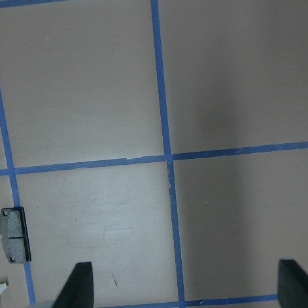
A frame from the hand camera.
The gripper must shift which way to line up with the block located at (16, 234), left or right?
left
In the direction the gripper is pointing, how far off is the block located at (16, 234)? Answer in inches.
11.5 in
